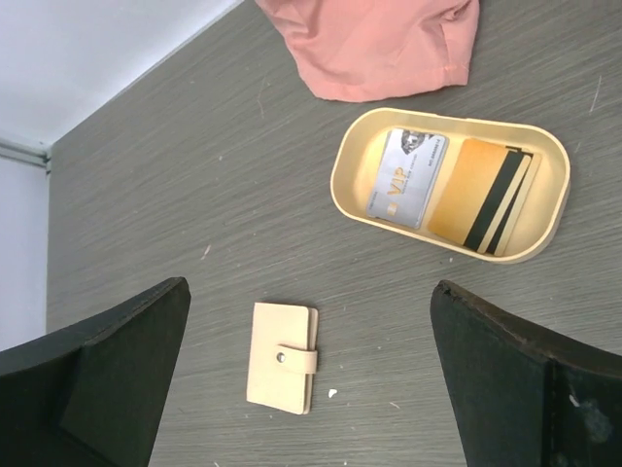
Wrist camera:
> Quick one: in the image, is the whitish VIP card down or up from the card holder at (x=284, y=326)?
Up
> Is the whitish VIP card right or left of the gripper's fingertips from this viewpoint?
Right
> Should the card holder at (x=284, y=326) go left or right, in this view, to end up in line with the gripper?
Right
